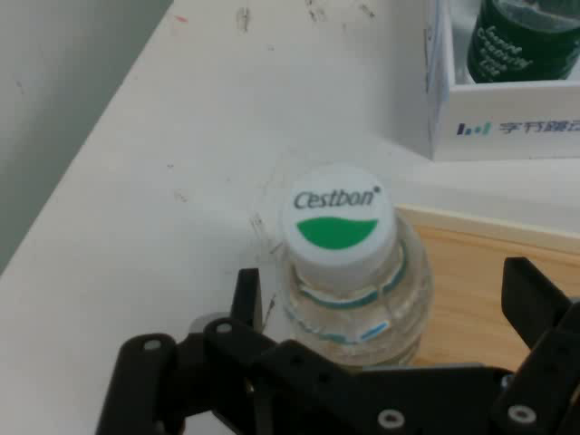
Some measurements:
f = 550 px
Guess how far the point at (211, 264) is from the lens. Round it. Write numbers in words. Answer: Thirty-five centimetres.
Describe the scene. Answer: A clear plastic bottle with a white Cestbon cap stands between the black jaws of a gripper. The surface around it is white with some dark scuff marks, and there is a wooden area to the right. At the top right, a white box with printed lettering has a green-labelled bottle in it.
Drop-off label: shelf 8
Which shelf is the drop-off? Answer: Shelf 8
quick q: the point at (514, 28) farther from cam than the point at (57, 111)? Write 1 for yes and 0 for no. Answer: 0
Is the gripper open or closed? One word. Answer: Open
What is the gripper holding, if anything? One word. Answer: Nothing
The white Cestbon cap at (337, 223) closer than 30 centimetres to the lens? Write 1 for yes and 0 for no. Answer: 1
